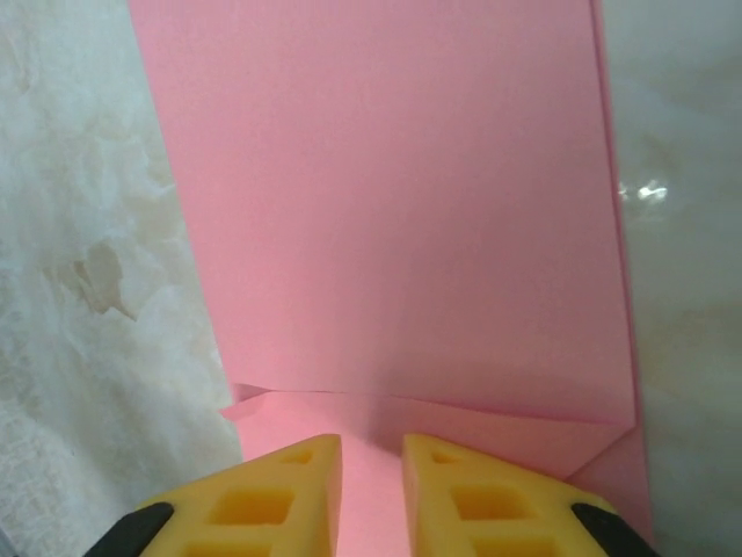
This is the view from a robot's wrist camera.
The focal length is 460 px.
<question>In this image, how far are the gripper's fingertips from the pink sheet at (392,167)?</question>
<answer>57 millimetres</answer>
